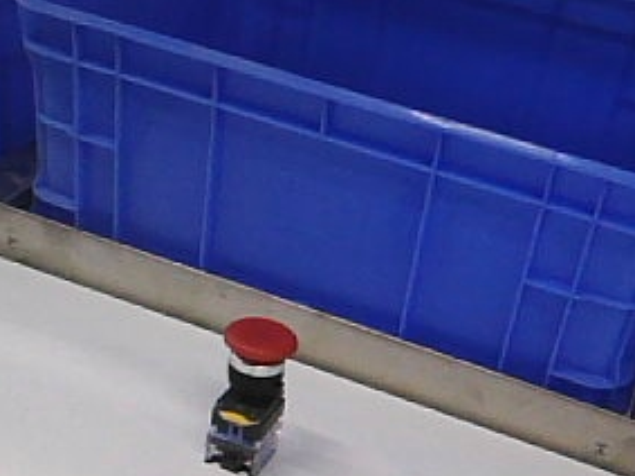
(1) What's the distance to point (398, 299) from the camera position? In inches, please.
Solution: 25.8 inches
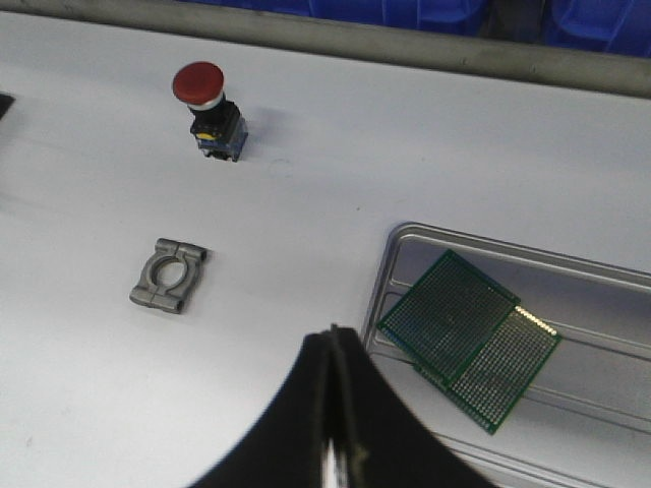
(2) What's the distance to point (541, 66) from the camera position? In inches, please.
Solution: 16.0 inches
